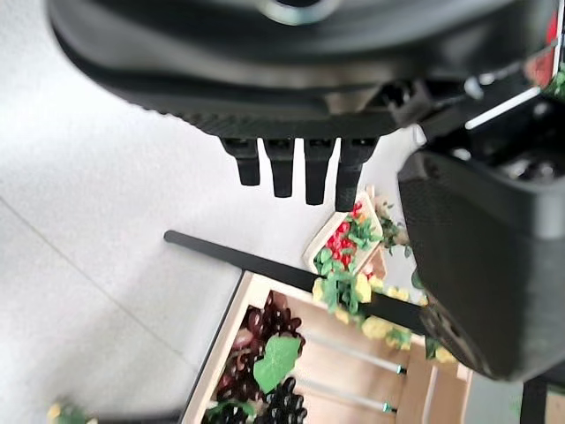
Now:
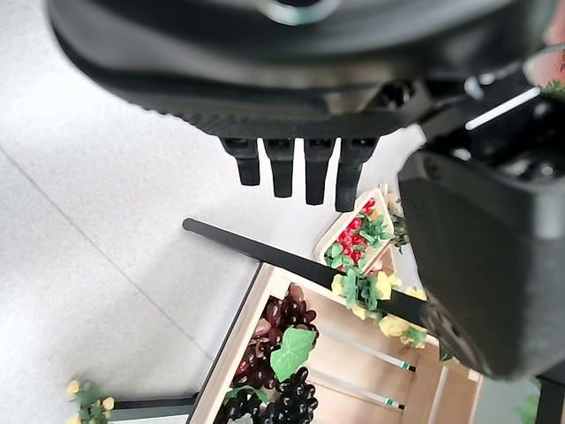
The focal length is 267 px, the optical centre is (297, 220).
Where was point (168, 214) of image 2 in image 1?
[148, 227]
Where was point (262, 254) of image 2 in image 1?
[248, 264]
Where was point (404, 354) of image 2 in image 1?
[394, 357]
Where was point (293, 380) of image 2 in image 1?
[280, 390]
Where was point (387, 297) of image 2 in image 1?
[368, 299]
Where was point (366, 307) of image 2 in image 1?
[348, 311]
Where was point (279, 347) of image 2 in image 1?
[262, 358]
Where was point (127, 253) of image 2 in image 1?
[106, 269]
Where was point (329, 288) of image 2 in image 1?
[311, 293]
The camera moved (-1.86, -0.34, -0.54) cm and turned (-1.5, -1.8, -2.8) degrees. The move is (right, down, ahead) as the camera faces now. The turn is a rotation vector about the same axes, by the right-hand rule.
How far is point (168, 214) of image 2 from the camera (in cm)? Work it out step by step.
Match in image 1: (148, 227)
Lens distortion: small
With the camera's turn undone = (148, 227) rotated by (1.5, 1.8, 2.8) degrees = (159, 213)
Shift in x = 159 - 168 = -9 px, too small to triangulate
Estimated depth ≈ 63.7 cm
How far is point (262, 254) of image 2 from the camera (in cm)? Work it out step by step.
Match in image 1: (248, 264)
Lens distortion: small
With the camera's turn undone = (248, 264) rotated by (1.5, 1.8, 2.8) degrees = (255, 254)
Shift in x = 255 - 262 = -7 px, too small to triangulate
Estimated depth ≈ 45.0 cm
